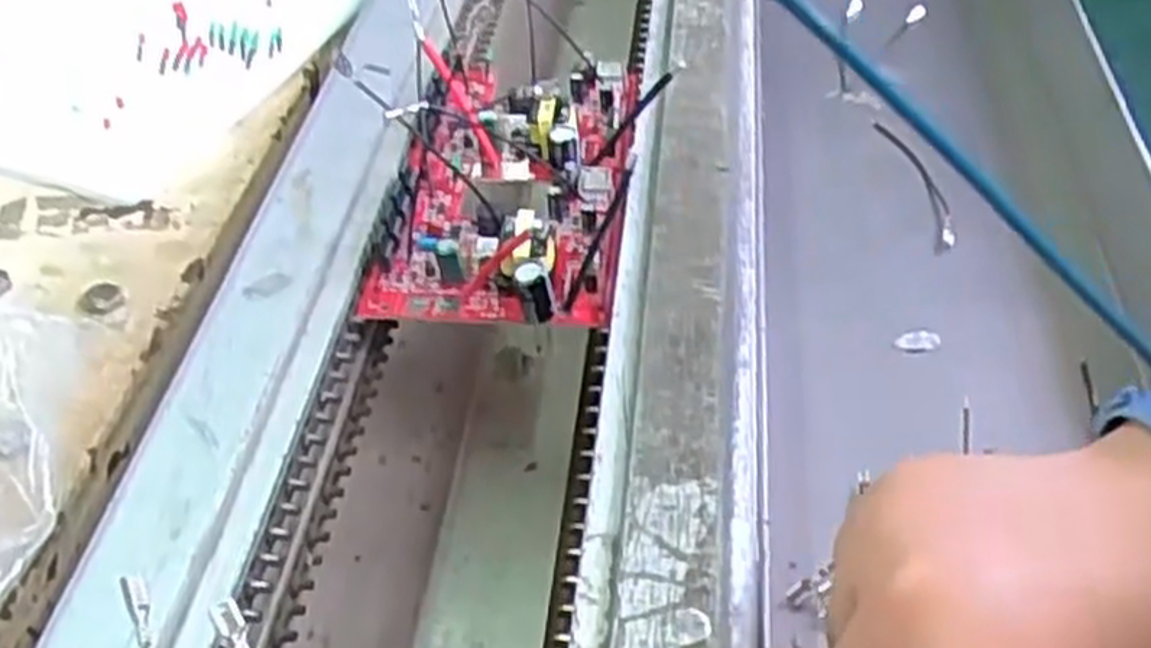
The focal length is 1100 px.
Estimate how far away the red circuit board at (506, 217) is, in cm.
45.0
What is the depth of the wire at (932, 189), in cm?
51.9
